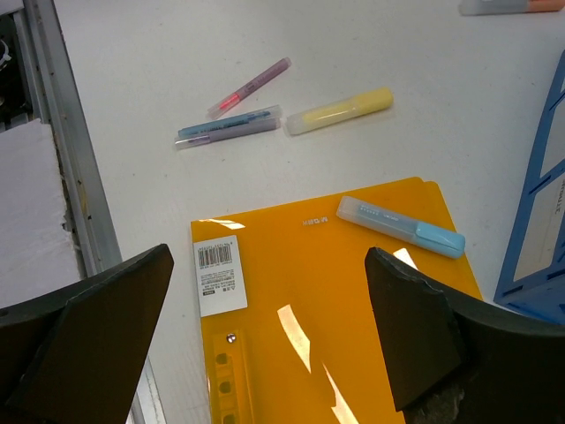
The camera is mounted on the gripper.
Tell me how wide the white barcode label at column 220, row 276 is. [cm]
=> around 4.2 cm
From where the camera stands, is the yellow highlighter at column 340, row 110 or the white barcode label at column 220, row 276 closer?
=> the white barcode label
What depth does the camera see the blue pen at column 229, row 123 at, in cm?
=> around 39.1 cm
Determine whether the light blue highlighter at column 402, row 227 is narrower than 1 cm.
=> no
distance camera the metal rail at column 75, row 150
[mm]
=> around 422 mm
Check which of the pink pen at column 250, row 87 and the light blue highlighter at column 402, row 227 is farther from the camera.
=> the pink pen
